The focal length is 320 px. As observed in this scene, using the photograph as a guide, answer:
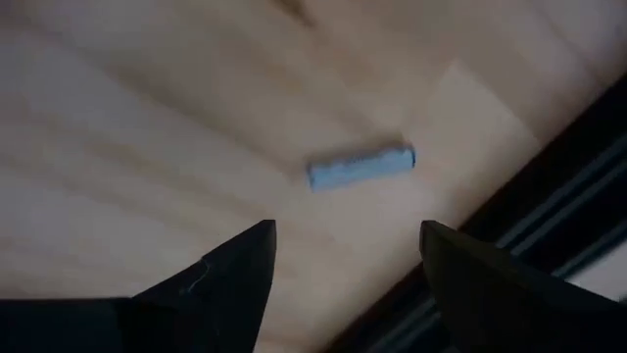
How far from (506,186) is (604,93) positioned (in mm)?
54

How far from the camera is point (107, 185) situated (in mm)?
121

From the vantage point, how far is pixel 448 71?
0.118 metres

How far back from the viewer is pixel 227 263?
0.072 meters

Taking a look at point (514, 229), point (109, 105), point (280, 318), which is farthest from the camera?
point (280, 318)

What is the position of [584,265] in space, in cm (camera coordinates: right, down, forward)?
(14.5, 4.7, 17.0)

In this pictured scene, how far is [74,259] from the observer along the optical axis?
0.137 meters

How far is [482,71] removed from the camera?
12.0 cm

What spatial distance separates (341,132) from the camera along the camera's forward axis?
12.5cm

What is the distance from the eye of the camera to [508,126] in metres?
0.135

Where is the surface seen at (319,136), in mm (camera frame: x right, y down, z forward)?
(1, -16, 124)

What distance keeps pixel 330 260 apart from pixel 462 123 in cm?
8.9

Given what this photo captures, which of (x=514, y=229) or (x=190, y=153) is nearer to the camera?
(x=190, y=153)

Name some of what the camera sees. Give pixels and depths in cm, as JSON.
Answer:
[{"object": "black frame rail", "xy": [549, 244], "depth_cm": 16.2}, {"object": "silvery battery", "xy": [361, 168], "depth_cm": 13.5}]

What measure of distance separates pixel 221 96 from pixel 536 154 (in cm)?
14.1

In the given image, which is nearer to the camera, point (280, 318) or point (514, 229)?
point (514, 229)

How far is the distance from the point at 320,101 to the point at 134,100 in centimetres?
6.3

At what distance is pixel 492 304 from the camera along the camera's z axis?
0.225ft
